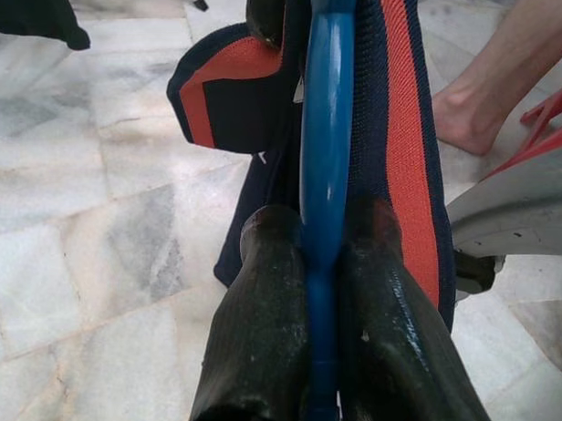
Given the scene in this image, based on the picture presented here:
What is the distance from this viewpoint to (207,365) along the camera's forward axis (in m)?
0.06

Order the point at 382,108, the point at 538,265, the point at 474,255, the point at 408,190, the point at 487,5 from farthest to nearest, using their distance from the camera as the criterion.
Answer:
the point at 487,5 → the point at 538,265 → the point at 474,255 → the point at 408,190 → the point at 382,108

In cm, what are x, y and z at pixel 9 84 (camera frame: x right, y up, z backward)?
(-68.7, 32.1, -92.5)

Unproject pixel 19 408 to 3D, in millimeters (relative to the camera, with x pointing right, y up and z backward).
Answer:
(-475, -361, -665)

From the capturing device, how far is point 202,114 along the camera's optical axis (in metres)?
0.20

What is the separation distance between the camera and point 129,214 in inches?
32.26

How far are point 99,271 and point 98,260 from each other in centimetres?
2.4

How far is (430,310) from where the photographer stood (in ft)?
0.20

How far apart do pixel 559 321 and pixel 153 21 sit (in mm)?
1280

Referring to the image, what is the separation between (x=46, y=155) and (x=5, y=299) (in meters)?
0.33

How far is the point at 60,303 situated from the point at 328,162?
832 millimetres

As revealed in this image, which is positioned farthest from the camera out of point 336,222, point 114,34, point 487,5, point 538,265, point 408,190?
point 487,5

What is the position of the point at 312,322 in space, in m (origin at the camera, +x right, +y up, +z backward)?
(0.006, -0.021, -0.069)

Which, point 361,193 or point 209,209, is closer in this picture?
point 361,193

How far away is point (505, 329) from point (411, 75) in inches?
34.50

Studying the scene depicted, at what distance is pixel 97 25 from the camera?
39.76 inches

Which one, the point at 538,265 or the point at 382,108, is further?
the point at 538,265

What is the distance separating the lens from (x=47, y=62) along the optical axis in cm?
95.5

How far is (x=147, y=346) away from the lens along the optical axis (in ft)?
2.35

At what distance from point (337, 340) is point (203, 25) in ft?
3.77

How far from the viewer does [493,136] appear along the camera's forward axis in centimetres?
90.4

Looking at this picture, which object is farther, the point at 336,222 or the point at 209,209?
the point at 209,209

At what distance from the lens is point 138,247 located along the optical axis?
792 mm
